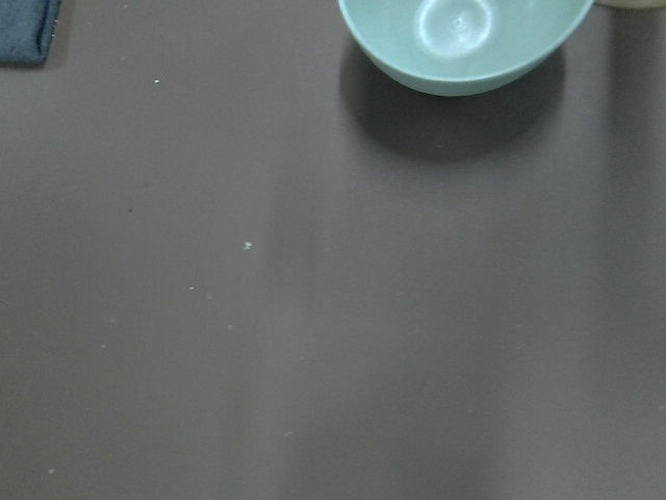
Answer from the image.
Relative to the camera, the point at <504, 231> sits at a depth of 11.1 in.
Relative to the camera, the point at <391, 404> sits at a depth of 11.1 in.
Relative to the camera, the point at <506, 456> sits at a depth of 10.6 in.
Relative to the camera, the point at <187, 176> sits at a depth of 12.6 in.
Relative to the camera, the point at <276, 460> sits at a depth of 11.4 in.
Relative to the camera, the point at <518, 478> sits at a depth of 10.5 in.
